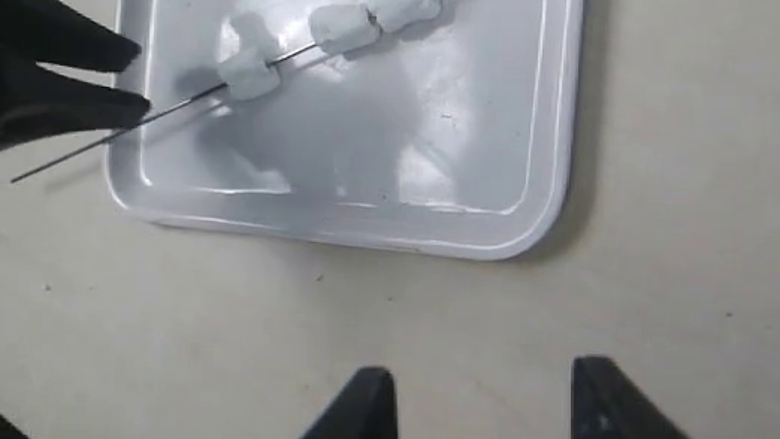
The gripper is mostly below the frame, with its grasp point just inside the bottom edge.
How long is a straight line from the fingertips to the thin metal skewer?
36.1 centimetres.
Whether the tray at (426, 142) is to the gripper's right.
No.
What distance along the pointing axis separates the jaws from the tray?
20.8 centimetres.
